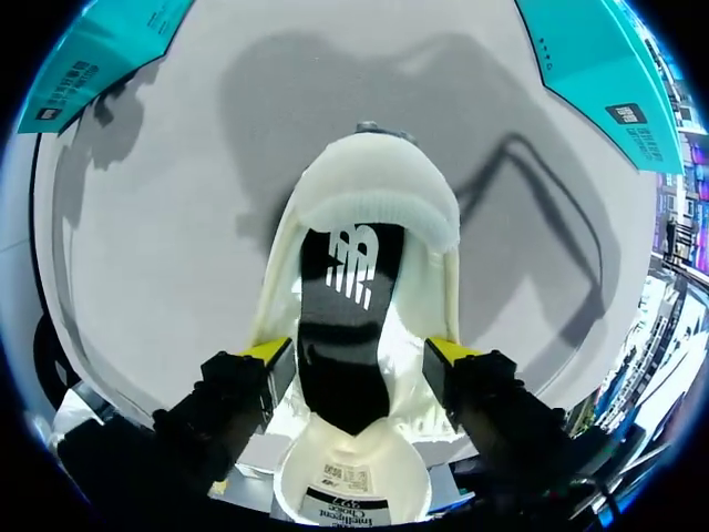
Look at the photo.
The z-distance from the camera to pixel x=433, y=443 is 25.6 centimetres.
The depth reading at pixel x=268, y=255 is 17.3 centimetres.
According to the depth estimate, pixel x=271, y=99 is 14.3 centimetres from the camera.
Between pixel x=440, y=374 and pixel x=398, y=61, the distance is 21.3 centimetres.
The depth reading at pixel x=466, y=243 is 18.2 centimetres.
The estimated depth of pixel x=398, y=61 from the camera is 14.0 centimetres.
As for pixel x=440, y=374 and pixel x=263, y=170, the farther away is pixel x=263, y=170.
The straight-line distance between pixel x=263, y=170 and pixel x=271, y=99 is 5.9 centimetres.
